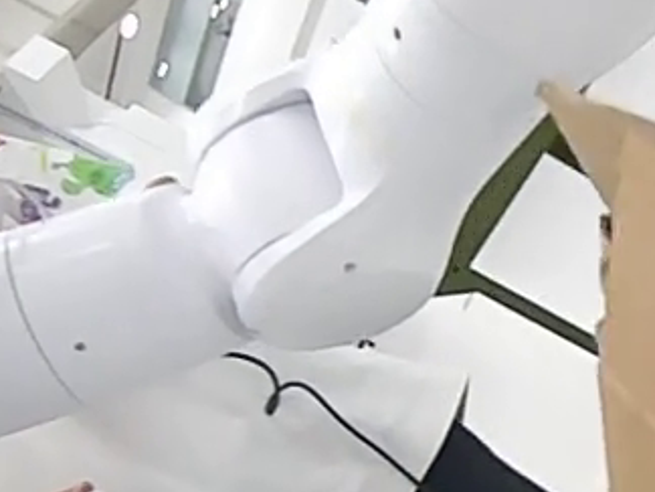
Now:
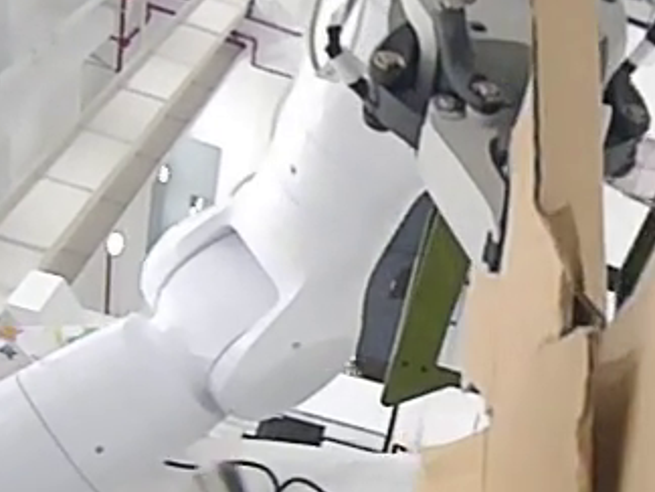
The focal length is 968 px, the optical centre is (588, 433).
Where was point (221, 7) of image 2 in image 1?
out of view
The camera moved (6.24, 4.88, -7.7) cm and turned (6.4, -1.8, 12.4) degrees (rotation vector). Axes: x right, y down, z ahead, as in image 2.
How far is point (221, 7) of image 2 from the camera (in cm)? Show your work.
In image 1: out of view, so can't triangulate
Estimated depth ≈ 625.5 cm
